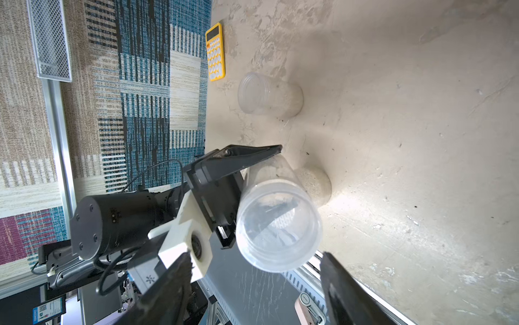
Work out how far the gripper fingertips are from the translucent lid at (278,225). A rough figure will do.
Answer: Roughly 3 cm.
